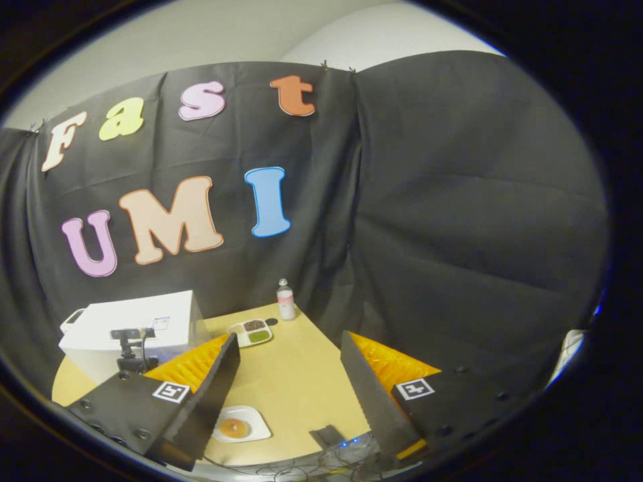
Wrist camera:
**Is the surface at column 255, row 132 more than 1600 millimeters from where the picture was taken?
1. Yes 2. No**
2

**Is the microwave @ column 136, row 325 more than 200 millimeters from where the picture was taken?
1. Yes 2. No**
1

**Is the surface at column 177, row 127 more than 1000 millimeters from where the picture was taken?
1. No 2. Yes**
1

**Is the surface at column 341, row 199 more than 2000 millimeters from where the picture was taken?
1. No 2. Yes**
1

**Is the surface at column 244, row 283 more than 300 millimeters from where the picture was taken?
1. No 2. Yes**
2

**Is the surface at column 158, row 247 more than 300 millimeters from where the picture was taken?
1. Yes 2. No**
1

